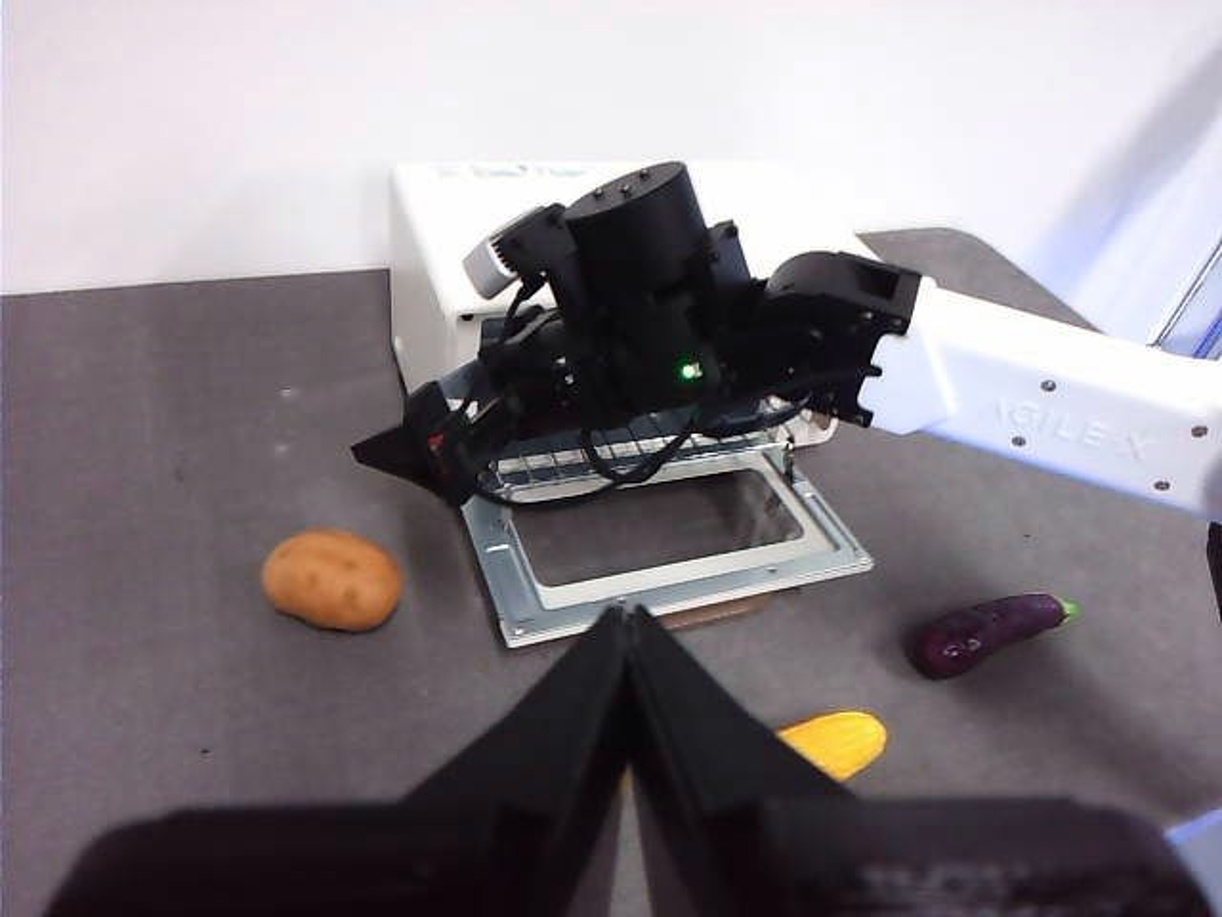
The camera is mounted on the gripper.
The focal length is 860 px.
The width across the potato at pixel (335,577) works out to 9.0 centimetres.
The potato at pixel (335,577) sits 56.9 centimetres from the camera.
